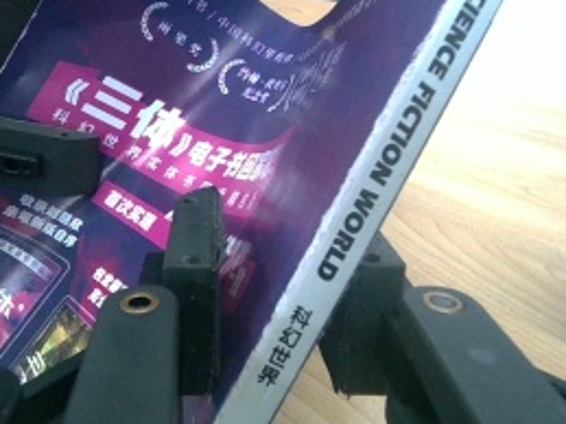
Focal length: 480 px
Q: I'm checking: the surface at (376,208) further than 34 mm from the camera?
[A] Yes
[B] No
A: [A] Yes
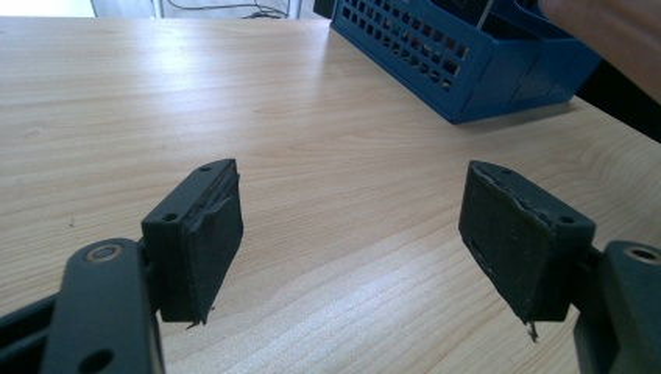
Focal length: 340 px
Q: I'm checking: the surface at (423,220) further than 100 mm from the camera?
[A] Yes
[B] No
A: [A] Yes
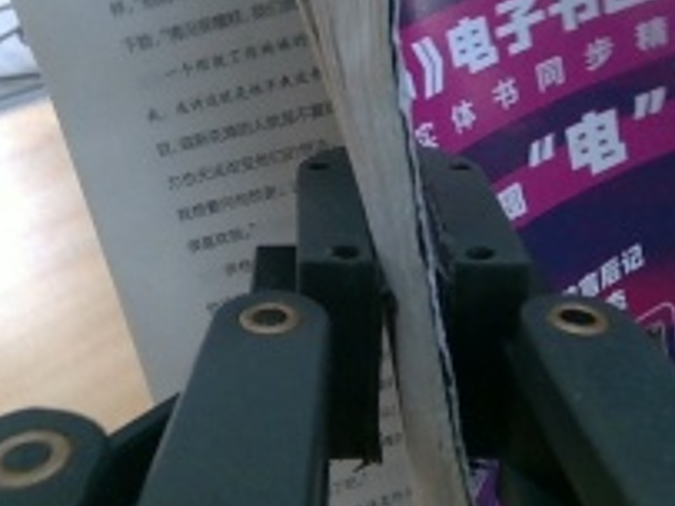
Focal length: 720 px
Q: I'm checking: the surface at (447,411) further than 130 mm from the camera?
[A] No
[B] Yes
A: [A] No
